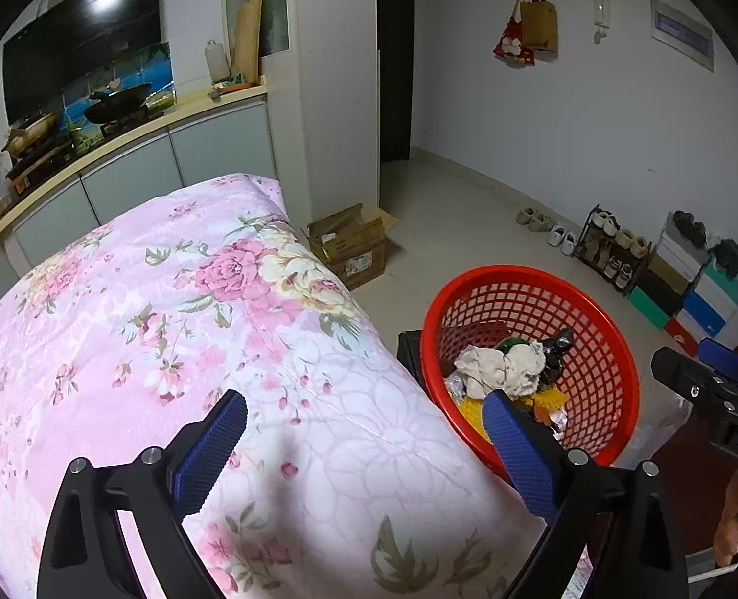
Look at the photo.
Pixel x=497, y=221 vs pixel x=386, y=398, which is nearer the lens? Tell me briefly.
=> Comparing how far pixel x=497, y=221 and pixel x=386, y=398 are from the camera, the nearer is pixel x=386, y=398.
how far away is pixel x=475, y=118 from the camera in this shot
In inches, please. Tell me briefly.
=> Pixel x=475, y=118 is at a depth of 66.8 inches.
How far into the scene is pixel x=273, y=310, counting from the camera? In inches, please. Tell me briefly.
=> Pixel x=273, y=310 lies at roughly 8.1 inches from the camera.
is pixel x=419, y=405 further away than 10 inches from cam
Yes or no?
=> No.
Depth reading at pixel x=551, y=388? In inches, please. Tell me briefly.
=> Pixel x=551, y=388 sits 10.2 inches from the camera.
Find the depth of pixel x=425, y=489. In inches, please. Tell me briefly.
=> The camera sees pixel x=425, y=489 at a depth of 5.0 inches.
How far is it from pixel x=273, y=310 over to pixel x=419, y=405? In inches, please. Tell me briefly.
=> The distance from pixel x=273, y=310 to pixel x=419, y=405 is 4.6 inches.
